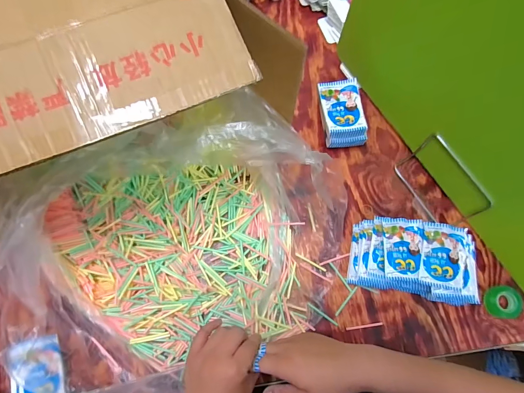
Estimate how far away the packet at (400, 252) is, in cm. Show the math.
Opposite edges: (402, 218), (404, 279)
Real span ≈ 9.5 cm
Apparent span = √((404 − 402)² + (279 − 218)²) = 61 px
Focal length ≈ 320 px
Distance = focal length × real span / apparent span = 320 × 9.5 / 61 = 49.8 cm
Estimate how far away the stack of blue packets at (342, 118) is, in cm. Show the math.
Opposite edges: (338, 81), (348, 147)
Real span ≈ 12.2 cm
Apparent span = √((348 − 338)² + (147 − 81)²) = 67 px
Distance = focal length × real span / apparent span = 320 × 12.2 / 67 = 58.3 cm
